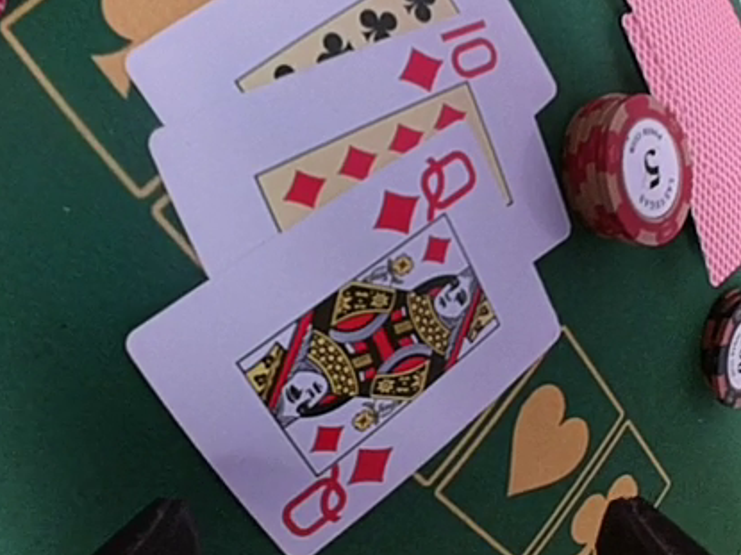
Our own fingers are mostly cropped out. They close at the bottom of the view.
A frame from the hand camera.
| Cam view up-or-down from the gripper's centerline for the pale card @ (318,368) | up |
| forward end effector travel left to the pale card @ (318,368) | 3 cm |
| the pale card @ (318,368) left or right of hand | left |
